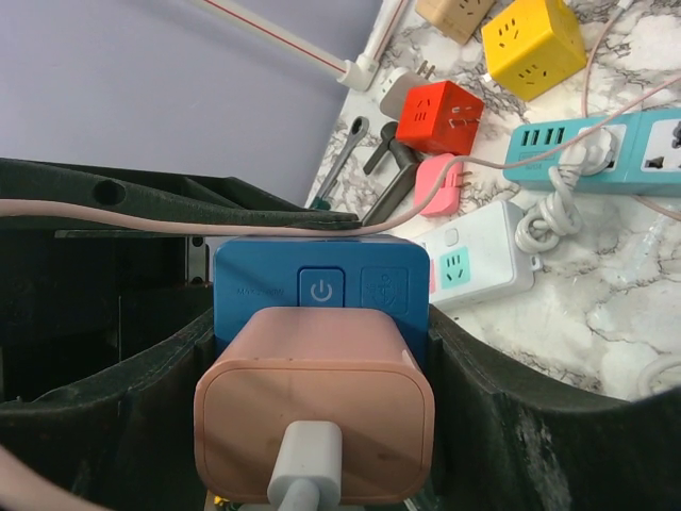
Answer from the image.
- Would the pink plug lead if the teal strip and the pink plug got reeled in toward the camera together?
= yes
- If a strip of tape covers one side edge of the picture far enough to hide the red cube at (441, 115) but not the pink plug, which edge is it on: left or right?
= right
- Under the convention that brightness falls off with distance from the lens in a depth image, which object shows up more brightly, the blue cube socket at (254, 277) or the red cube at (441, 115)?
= the blue cube socket
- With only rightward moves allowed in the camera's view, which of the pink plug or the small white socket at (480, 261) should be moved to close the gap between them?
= the pink plug
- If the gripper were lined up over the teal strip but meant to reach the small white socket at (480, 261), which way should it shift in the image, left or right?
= left
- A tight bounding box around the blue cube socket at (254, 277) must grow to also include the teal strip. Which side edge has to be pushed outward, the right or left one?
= right
